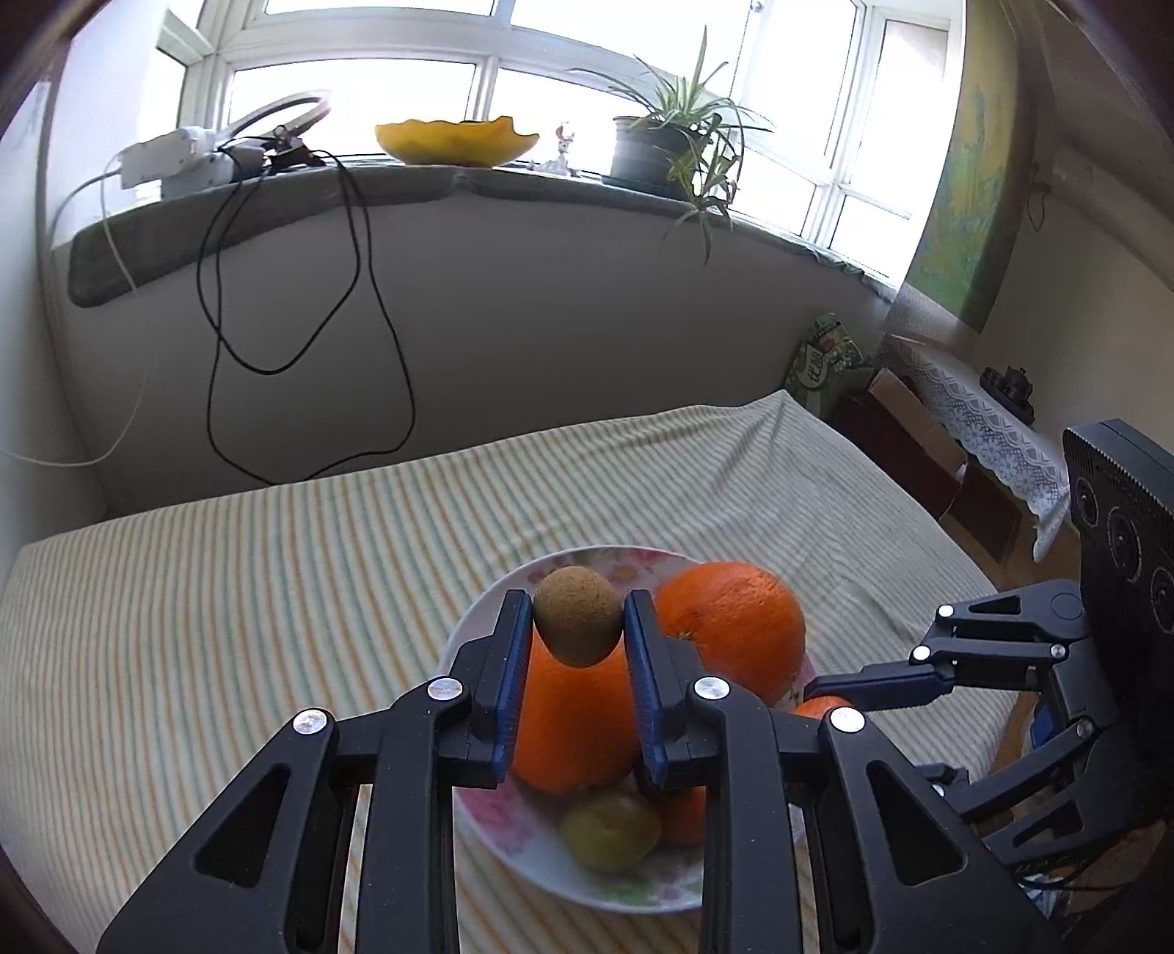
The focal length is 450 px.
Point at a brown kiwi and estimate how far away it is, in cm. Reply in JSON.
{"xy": [576, 615], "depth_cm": 10.8}
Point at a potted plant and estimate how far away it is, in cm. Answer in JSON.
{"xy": [661, 146], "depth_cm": 42.3}
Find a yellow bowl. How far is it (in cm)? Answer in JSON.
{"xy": [454, 139], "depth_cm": 33.8}
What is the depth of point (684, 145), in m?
0.399
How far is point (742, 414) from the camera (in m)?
0.428
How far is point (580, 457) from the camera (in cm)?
33.3
